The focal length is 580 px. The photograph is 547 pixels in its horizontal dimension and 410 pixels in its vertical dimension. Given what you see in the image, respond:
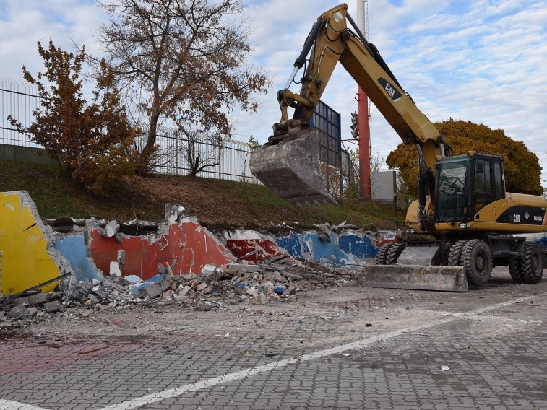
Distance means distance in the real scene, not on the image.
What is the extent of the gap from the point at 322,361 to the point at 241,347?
1245 mm

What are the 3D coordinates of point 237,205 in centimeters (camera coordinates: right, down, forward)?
(-123, 1, 1974)

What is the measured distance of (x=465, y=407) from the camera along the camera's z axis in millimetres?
4585

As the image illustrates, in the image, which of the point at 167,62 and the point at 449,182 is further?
the point at 167,62

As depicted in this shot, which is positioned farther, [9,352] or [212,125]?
[212,125]

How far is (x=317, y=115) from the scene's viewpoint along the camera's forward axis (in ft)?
103

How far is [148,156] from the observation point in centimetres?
1701

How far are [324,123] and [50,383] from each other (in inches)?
1125

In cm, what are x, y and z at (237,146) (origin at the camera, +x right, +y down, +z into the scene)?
(-153, -246, 2455)

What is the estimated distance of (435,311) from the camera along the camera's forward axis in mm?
10241

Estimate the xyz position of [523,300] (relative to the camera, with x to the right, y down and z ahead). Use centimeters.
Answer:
(514, 197, 1191)

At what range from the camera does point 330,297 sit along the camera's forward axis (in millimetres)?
12520

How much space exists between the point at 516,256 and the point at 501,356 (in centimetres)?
1050

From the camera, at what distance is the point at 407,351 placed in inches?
268

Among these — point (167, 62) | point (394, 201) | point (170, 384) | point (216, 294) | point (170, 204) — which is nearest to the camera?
point (170, 384)

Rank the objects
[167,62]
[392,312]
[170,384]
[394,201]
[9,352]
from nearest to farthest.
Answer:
[170,384] → [9,352] → [392,312] → [167,62] → [394,201]

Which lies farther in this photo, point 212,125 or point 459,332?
point 212,125

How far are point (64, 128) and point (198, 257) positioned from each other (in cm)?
477

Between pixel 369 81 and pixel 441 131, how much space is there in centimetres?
2301

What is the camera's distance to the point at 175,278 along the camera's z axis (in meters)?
12.6

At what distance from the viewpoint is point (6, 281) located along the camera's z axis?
11.6 meters

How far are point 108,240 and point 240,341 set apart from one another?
6422 millimetres

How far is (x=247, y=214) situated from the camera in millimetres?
19222
